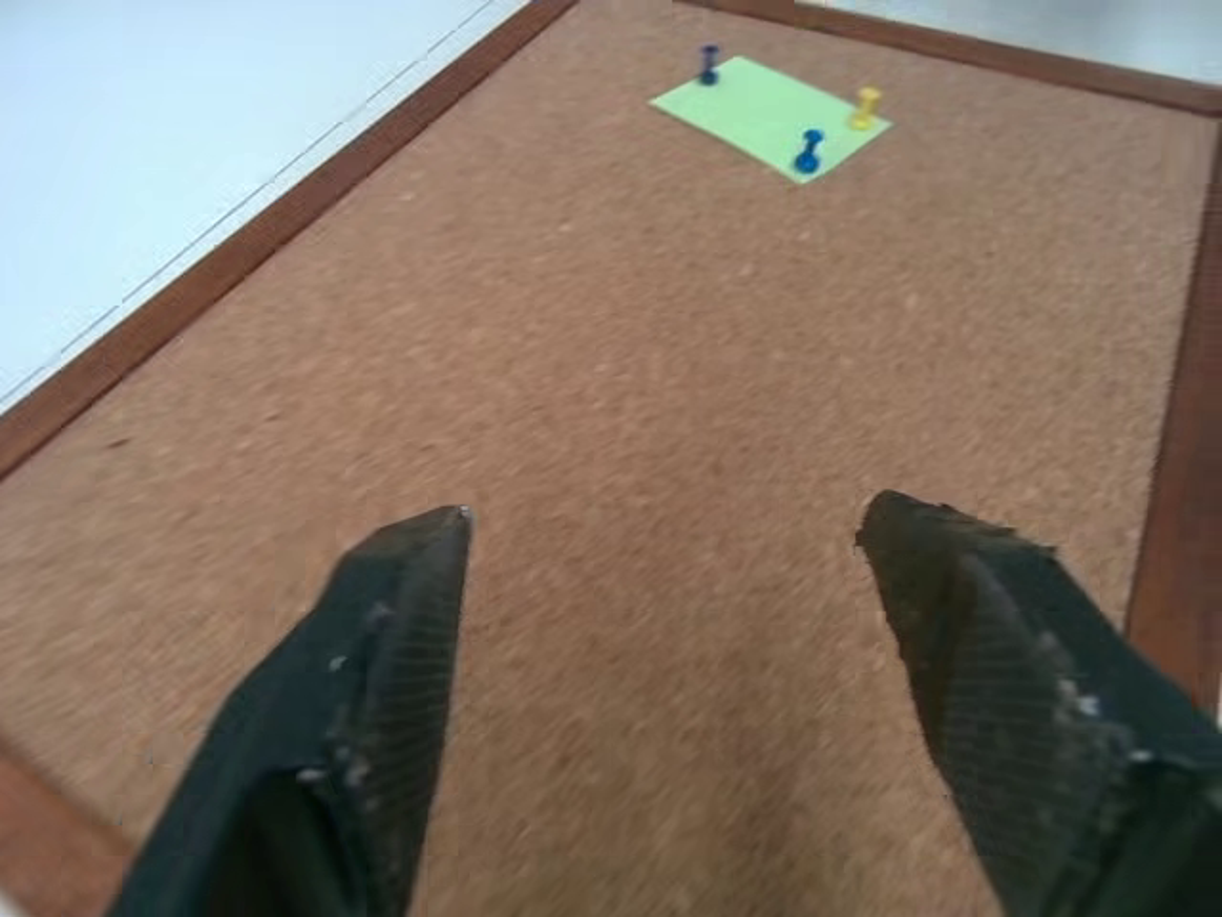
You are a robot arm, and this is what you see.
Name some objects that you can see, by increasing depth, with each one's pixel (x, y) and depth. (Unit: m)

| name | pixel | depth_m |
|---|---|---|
| cork board | [667, 383] | 0.209 |
| yellow push pin | [863, 115] | 0.274 |
| green sticky note | [760, 111] | 0.284 |

